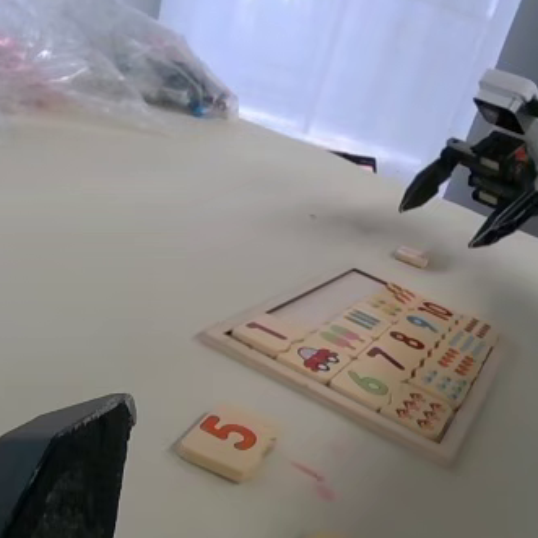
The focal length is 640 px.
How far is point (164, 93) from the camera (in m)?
0.816
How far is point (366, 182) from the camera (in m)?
0.799
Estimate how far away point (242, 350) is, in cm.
29.9
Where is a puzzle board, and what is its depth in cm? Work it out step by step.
Pixel: (390, 355)
Opposite edges: (278, 299), (483, 401)
Apparent size = √((483 − 278)² + (401 − 299)²) = 229 px
Physical size ≈ 12.5 cm
Distance from the camera = focal length × physical size ÷ apparent size = 640 × 12.5 ÷ 229 = 34.9 cm
